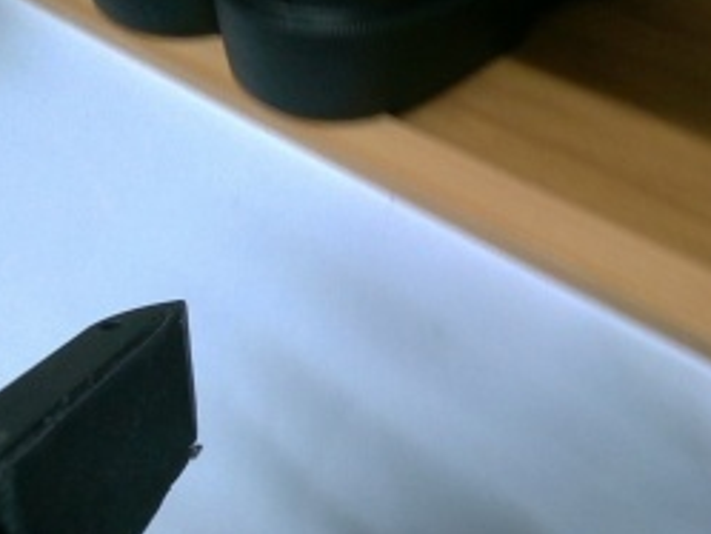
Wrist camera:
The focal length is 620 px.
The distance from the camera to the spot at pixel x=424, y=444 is 14.5 centimeters.
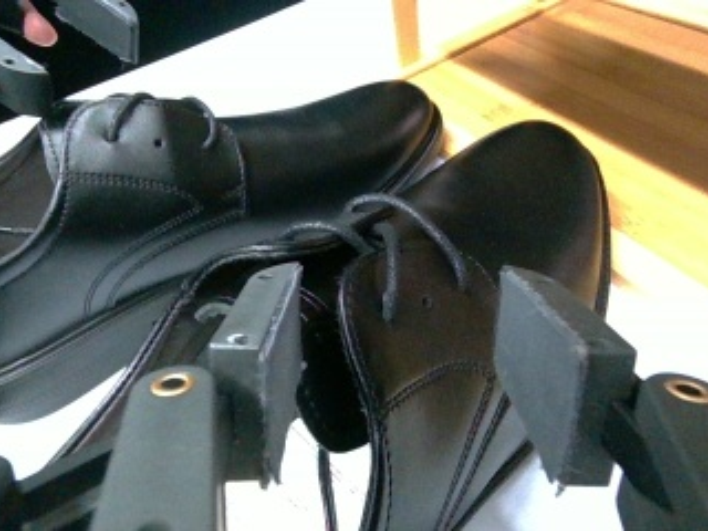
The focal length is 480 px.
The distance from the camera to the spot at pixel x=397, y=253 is 11.6 centimeters.
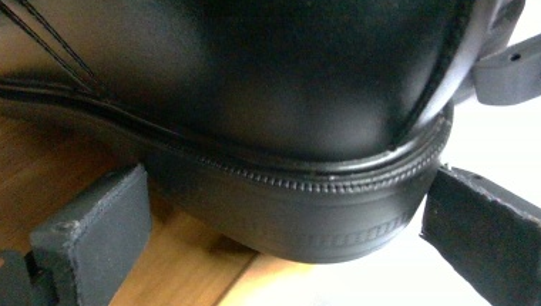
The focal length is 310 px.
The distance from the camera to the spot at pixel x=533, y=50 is 10.5 centimeters.
